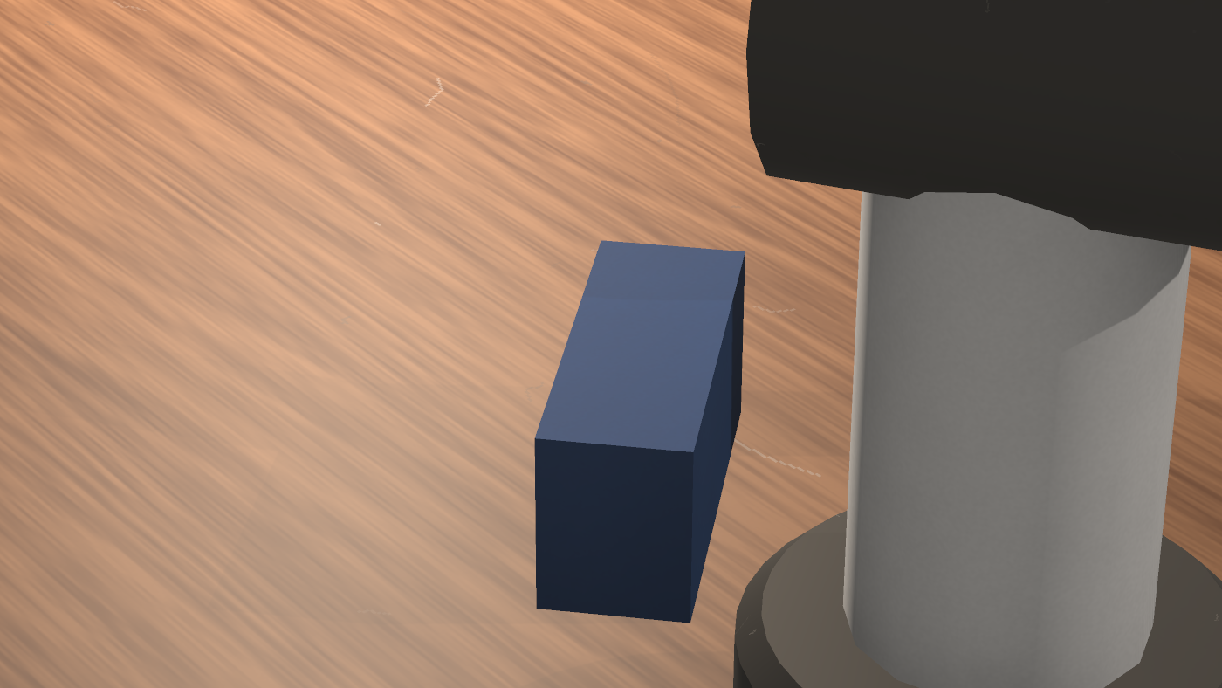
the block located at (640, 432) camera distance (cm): 56.5
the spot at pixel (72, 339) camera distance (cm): 65.9
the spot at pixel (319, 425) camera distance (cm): 63.2
